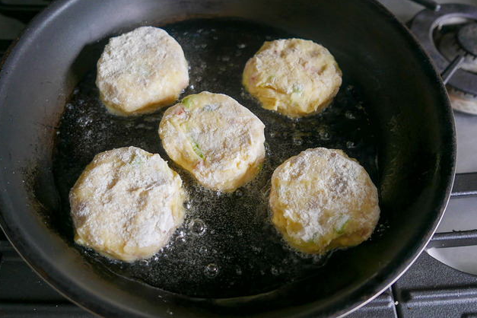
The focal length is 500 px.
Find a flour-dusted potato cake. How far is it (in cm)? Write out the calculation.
Pixel: (126, 203)
Endpoints: (74, 240), (173, 171)
Span in the image = √((173 - 74)² + (240 - 171)²) = 121 px
True span ≈ 7.6 cm
Depth = focal length · true span / span in the image = 500 · 7.6 / 121 = 31.4 cm
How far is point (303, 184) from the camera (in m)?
0.32
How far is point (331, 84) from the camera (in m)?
0.36
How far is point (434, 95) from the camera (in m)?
0.32
